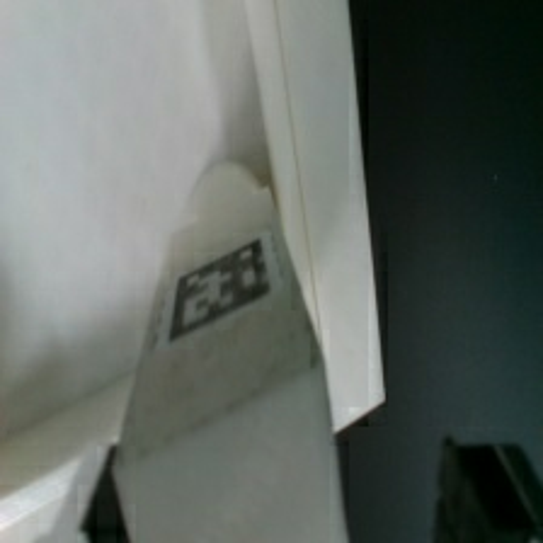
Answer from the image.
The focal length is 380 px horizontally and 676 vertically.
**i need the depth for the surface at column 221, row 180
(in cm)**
13.4 cm.

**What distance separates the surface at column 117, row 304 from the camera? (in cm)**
14.5 cm.

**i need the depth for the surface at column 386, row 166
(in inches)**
6.1 in.

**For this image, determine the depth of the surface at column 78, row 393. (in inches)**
5.9 in.

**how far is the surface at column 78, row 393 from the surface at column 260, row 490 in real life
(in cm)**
11.6 cm.

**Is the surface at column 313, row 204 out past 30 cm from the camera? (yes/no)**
No.

